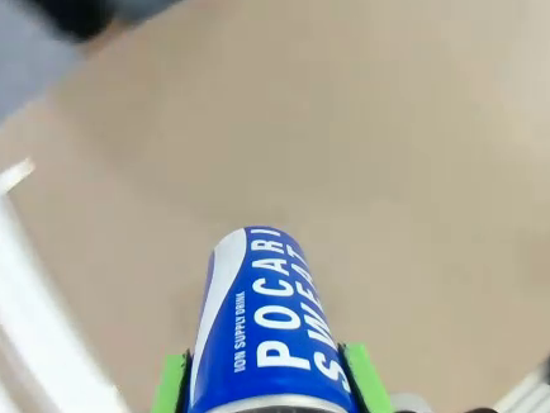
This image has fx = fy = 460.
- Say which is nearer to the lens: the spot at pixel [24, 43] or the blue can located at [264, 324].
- That's the blue can located at [264, 324].
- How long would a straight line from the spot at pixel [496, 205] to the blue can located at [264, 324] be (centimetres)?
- Around 43.7 centimetres, point to point.
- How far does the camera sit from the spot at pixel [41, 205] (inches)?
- About 17.7 inches.
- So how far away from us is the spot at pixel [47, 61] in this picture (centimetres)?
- 116.1 centimetres or so.
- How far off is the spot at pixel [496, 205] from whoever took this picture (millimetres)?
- Estimated at 482 millimetres.
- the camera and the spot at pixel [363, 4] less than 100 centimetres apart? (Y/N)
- Y.
